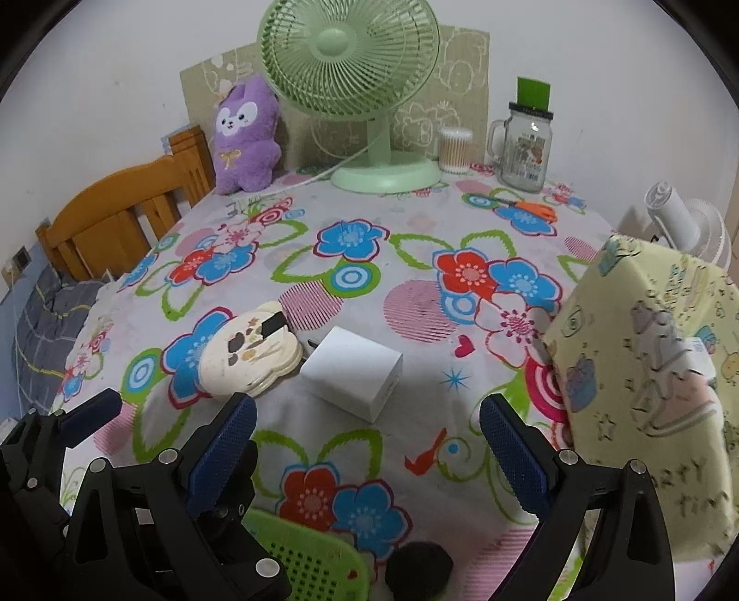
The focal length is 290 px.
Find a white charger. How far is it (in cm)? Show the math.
Location: (352, 372)
Edges: (334, 404), (367, 338)
Size in pixels = √((367 - 334)² + (404 - 338)²) = 74 px
Real size ≈ 4.1 cm
Depth = focal length · real size / size in pixels = 290 · 4.1 / 74 = 16.1 cm
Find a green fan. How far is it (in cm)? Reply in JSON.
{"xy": [347, 80], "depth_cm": 22.6}
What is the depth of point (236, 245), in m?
0.296
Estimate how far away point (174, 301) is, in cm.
23.9
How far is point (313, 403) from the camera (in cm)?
16.1
